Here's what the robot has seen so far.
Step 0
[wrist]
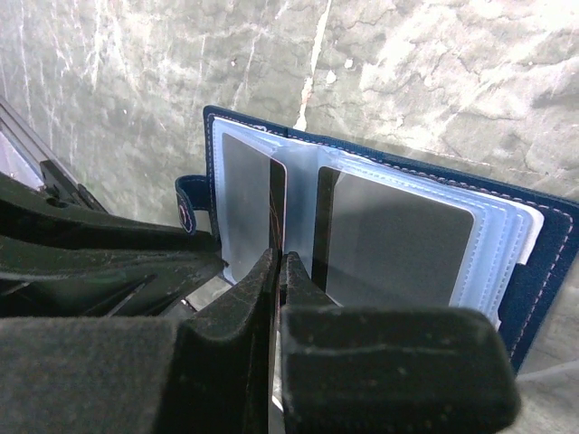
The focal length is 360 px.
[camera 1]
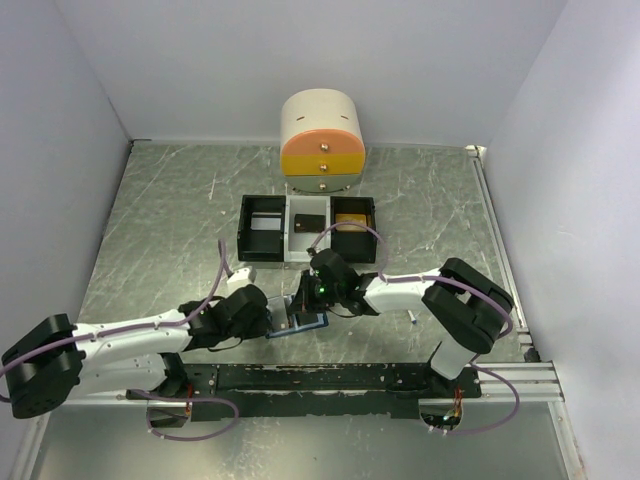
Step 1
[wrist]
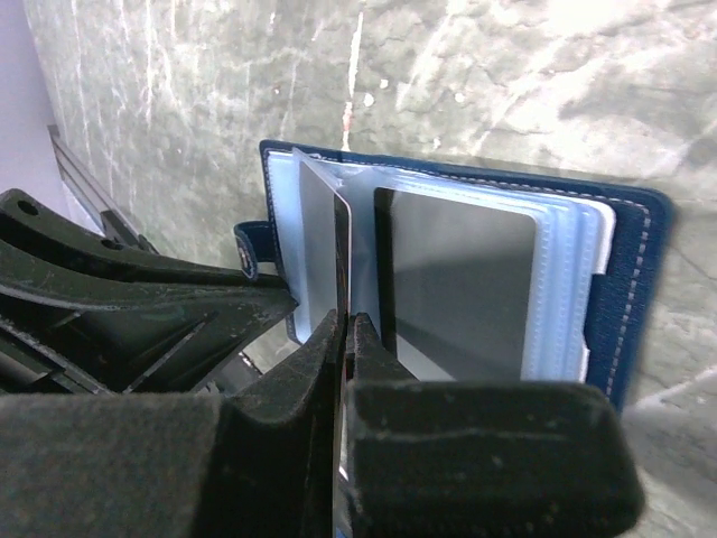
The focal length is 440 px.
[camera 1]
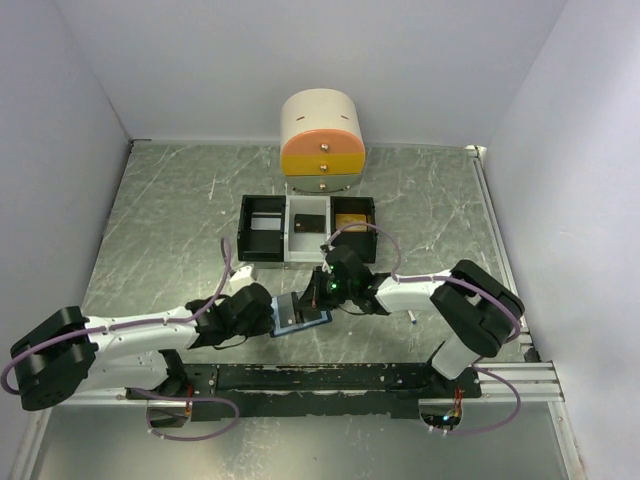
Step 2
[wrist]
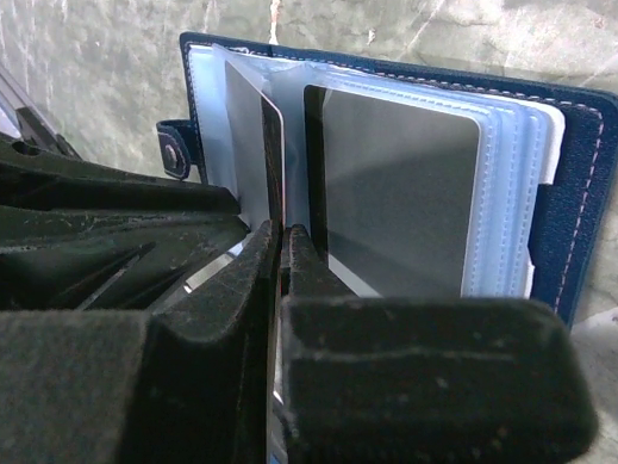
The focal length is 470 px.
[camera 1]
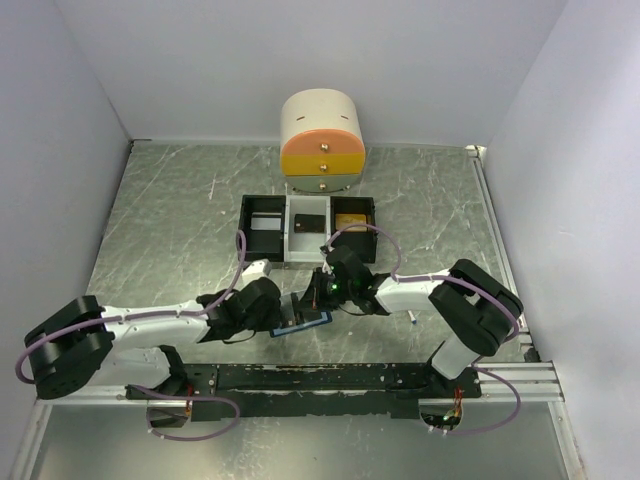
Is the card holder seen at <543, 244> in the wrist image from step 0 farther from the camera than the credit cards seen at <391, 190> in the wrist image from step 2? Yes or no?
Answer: no
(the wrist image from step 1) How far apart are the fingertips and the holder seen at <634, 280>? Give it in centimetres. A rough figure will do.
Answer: 8 centimeters
